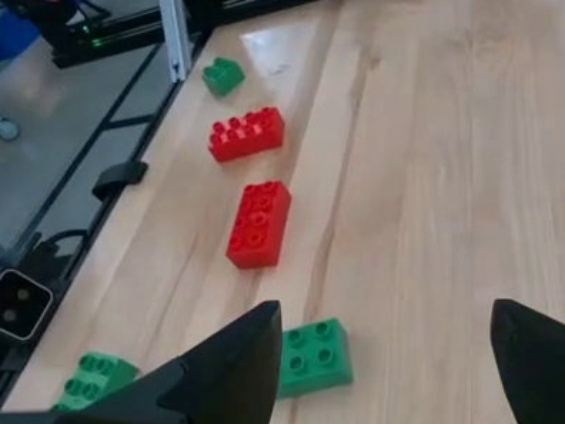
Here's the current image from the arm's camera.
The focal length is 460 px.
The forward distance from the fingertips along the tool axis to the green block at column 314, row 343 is 12 centimeters.
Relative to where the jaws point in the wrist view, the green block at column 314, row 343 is 9 centimeters down.
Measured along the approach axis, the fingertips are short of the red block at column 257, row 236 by 20 centimeters.
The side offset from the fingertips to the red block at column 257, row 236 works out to 7 centimeters left.
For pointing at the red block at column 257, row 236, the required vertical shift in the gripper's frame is down.
